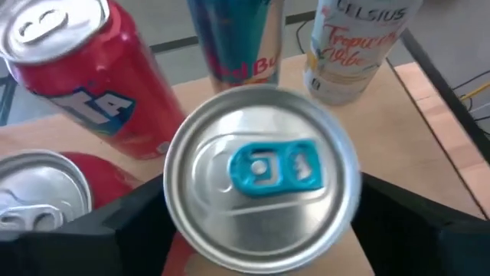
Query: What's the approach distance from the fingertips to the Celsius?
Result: 7 centimeters
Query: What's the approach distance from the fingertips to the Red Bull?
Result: 5 centimeters
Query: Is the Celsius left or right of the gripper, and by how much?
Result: Right: 6 centimeters
